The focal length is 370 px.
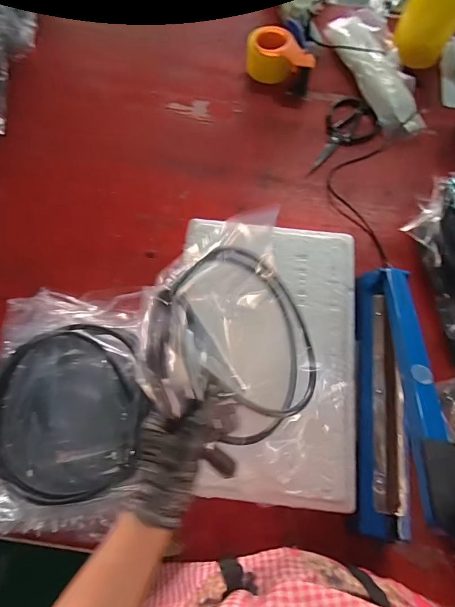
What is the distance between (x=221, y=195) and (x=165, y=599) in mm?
641

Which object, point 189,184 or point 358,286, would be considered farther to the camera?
point 189,184

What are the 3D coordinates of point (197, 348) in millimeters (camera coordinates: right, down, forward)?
(-30, 46, 384)

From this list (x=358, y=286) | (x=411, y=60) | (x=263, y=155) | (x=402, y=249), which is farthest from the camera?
(x=411, y=60)

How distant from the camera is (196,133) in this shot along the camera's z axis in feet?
2.545

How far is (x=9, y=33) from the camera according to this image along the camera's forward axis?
75.0 cm

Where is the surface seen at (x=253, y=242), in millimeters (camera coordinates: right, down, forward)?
(31, -73, 446)

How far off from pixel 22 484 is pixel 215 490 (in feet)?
0.817

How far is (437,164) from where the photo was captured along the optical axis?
0.763 m

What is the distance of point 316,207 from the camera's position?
0.738 meters

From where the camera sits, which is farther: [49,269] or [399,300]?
[49,269]

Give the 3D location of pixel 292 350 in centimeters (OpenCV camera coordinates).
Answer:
(8.5, 6.2, 49.4)

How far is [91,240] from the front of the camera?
0.687m

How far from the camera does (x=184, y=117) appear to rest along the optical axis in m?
0.784

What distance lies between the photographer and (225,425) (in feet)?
1.327

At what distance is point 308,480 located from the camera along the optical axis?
50.4cm

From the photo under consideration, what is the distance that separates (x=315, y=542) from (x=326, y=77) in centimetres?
92.0

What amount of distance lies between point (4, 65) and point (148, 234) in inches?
19.10

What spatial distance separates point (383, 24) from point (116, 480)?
106.1 centimetres

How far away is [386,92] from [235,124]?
31.5cm

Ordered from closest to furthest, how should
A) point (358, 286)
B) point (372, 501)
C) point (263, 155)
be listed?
point (372, 501)
point (358, 286)
point (263, 155)

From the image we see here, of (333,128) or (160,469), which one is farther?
(333,128)

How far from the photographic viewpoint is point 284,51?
0.771m
